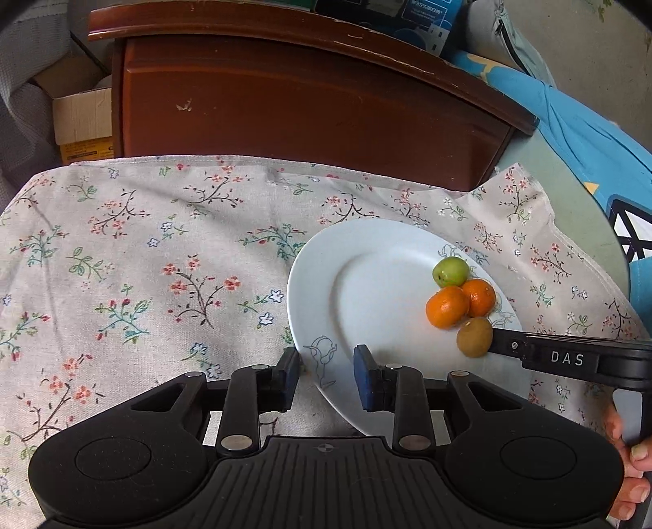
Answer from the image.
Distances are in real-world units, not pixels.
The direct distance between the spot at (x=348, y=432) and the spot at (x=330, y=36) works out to 27.7 cm.
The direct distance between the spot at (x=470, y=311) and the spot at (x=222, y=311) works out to 17.8 cm.
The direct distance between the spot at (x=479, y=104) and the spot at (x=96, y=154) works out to 49.9 cm.
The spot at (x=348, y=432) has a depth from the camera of 14.3 cm.
